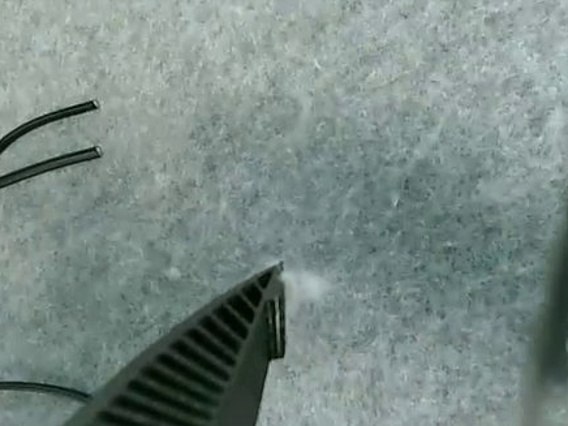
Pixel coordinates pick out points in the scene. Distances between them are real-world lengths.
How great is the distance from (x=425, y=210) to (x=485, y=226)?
22 millimetres

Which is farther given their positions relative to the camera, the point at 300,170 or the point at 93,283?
the point at 93,283

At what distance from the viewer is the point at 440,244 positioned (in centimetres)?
21.4

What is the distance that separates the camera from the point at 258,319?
11.4 cm

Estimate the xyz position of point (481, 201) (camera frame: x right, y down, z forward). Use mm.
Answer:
(71, -4, 210)

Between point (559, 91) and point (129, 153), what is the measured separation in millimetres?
177

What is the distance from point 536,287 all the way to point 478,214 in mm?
32

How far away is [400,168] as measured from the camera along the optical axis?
0.724 feet

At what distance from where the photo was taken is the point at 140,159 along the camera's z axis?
262mm

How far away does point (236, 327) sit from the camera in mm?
113

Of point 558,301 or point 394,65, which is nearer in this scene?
point 558,301

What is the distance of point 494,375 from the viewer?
0.670 feet

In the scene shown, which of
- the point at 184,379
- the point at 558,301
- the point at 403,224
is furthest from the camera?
the point at 403,224

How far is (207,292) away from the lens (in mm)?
245

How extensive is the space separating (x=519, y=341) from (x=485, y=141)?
7.2 cm

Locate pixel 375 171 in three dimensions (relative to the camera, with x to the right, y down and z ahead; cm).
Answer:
(3.5, -1.6, 22.4)

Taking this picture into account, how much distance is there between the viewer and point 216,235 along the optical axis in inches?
9.68

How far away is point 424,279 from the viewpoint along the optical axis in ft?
0.705

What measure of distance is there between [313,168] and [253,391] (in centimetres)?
13.3

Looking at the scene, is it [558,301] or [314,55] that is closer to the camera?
[558,301]

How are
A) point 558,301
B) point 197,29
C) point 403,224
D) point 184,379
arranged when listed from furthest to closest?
1. point 197,29
2. point 403,224
3. point 558,301
4. point 184,379

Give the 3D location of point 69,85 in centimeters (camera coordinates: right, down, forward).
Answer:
(-10.0, -6.0, 27.9)

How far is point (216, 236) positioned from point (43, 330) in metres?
0.095
